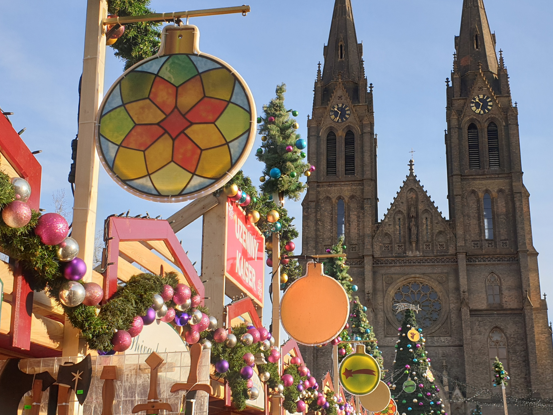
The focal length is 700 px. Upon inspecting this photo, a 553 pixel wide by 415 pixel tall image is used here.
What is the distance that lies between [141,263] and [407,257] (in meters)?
42.9

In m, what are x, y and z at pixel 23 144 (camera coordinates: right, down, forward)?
(-1.89, -0.47, 5.27)

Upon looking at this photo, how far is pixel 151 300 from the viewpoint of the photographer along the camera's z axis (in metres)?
6.07

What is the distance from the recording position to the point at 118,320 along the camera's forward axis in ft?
18.0

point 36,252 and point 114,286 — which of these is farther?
point 114,286

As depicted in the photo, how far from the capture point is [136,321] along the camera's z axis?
18.6ft

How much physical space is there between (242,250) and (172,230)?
7.69 feet

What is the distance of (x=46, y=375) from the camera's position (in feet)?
15.5

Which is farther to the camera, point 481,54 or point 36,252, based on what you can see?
point 481,54

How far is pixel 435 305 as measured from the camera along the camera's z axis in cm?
4748

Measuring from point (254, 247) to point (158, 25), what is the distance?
13.5 feet

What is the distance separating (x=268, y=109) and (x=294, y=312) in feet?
17.9

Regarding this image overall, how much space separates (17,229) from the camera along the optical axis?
15.1ft

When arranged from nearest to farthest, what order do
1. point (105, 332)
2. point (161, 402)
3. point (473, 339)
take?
point (161, 402), point (105, 332), point (473, 339)

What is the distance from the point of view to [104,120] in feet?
16.7

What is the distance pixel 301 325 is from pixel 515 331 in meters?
40.6

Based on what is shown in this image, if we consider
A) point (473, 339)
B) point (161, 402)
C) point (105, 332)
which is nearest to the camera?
point (161, 402)

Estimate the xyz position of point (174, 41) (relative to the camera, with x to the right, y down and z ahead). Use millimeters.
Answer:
(-732, -1188, 5025)

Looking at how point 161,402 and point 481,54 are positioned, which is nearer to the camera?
point 161,402

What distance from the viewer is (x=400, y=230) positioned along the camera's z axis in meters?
49.5

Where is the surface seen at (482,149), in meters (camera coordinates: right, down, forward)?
(14.66, -4.11, 49.48)

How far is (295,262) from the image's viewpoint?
14480mm

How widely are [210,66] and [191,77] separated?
0.16 meters
